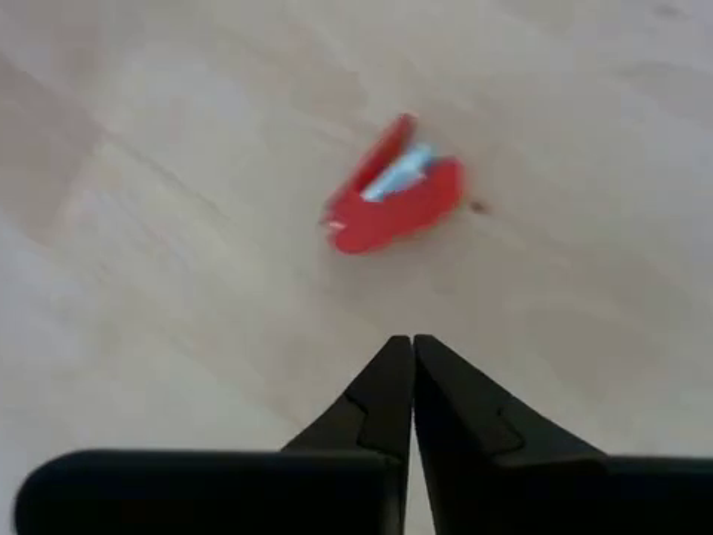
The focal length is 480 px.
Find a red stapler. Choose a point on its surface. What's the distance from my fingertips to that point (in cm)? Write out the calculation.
Where the fingertips would meet: at (408, 357), depth ≈ 11.0 cm
Red stapler: at (395, 201), depth ≈ 13.1 cm
Forward = object depth − fingertip depth = 13.1 − 11.0 = 2.1 cm
Right of the fingertips ≈ -0.1 cm
Down from the fingertips ≈ -3.8 cm
Distance = √(forward² + right² + down²) = √(2.1² + (-0.1)² + (-3.8)²) = 4.3 cm
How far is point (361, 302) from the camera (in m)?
0.147
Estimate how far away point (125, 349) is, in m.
0.162
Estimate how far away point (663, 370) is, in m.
0.133
